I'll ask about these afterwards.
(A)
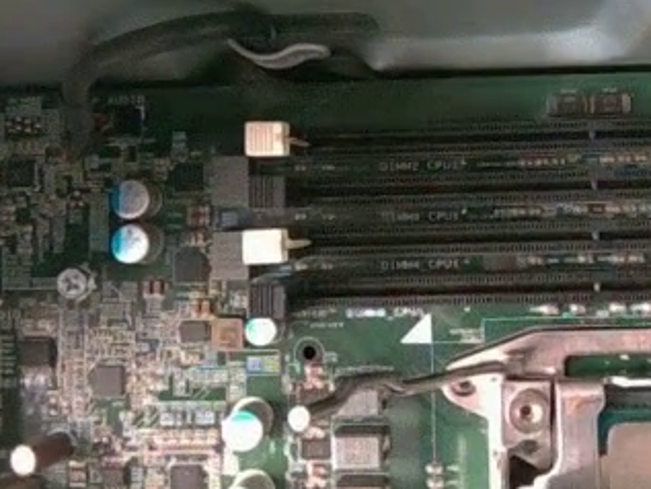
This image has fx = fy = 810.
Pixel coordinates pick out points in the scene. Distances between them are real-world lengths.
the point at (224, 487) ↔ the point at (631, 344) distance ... 90 mm
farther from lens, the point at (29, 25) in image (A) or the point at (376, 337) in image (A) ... the point at (376, 337) in image (A)
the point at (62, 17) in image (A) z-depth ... 132 mm
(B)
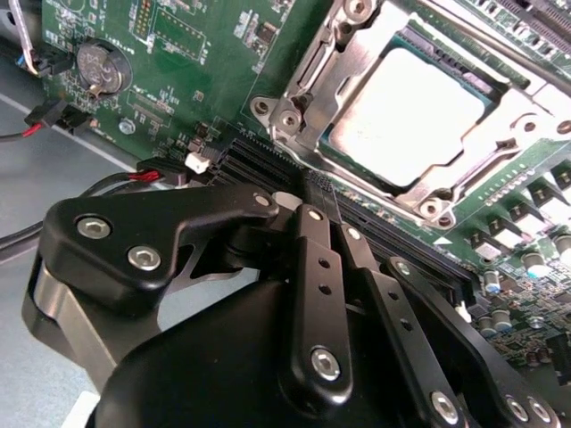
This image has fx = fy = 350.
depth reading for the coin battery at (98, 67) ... 145 mm
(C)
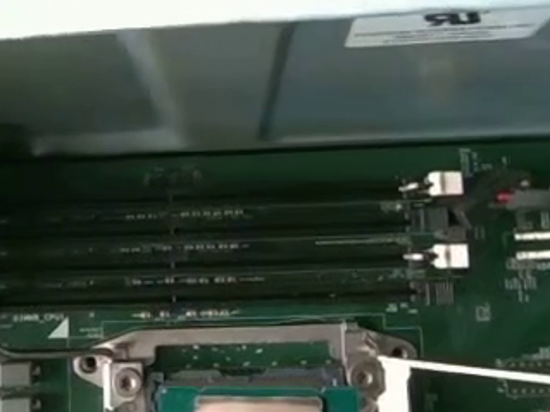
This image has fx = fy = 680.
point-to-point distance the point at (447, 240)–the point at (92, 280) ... 107 mm
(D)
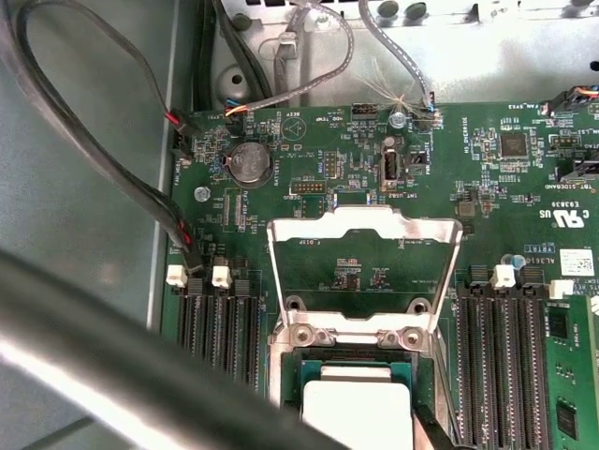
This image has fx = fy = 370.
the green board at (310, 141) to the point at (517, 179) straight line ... 97 mm
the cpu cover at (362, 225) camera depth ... 117 mm
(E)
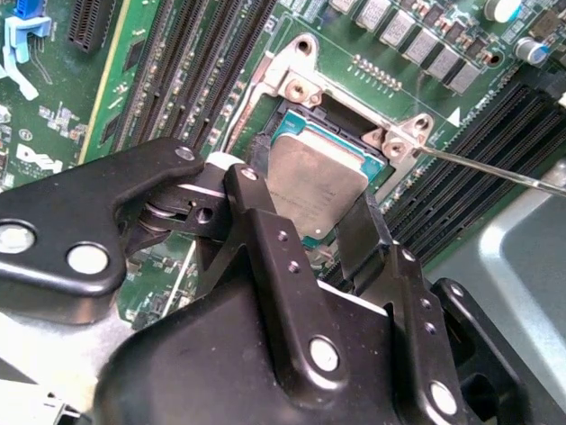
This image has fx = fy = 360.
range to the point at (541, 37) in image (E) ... 121 mm
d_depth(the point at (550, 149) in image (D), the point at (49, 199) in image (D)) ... 57 mm
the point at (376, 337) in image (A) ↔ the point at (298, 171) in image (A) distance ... 38 mm
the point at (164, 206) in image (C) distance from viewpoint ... 211 mm
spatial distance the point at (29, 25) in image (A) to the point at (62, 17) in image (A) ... 7 mm
